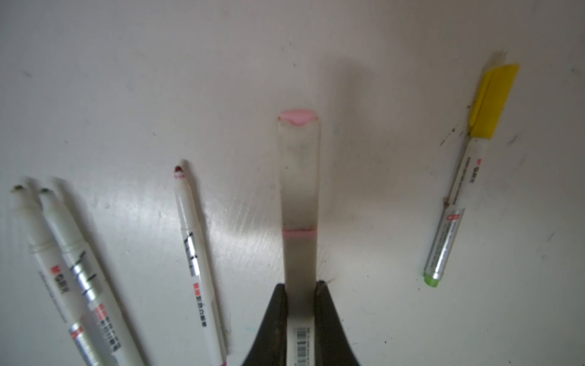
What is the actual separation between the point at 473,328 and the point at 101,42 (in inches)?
12.64

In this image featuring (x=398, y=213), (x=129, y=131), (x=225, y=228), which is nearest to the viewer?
(x=129, y=131)

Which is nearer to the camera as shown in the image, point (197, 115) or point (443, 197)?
point (197, 115)

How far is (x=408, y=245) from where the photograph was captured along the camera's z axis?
0.150 m

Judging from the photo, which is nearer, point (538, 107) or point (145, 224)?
point (145, 224)

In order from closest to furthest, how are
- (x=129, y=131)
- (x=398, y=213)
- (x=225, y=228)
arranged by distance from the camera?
(x=129, y=131), (x=225, y=228), (x=398, y=213)

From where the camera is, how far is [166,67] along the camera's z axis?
0.321 ft

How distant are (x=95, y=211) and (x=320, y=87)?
0.441 feet

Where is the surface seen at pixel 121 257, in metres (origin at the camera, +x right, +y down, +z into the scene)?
(-0.098, 0.040, 0.114)

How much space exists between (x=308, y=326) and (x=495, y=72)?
0.556 ft

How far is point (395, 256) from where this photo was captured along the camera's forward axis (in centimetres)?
15.0

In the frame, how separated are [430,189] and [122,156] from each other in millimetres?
186

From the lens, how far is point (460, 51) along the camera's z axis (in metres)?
0.125

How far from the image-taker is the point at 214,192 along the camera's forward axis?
11.6 centimetres

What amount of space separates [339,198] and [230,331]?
11.2 centimetres

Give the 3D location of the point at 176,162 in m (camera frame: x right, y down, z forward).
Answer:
(-0.063, -0.009, 0.108)

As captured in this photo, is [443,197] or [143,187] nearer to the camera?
[143,187]

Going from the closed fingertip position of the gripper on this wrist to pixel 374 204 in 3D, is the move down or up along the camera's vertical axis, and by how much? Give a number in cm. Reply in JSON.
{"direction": "up", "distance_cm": 3.5}

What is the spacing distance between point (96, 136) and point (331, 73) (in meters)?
0.122

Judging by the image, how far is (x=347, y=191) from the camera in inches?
5.16

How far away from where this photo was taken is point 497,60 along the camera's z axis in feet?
0.430

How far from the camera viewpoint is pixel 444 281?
0.165 m

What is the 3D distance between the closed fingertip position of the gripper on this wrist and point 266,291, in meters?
0.051

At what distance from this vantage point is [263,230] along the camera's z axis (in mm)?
127

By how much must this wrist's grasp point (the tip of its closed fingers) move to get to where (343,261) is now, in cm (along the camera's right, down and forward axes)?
(3.3, 0.3, 4.8)

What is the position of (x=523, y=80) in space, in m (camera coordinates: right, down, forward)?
(0.154, -0.062, 0.138)

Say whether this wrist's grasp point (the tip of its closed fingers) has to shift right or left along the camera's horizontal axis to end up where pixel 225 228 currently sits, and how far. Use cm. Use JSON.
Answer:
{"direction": "left", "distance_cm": 4.3}
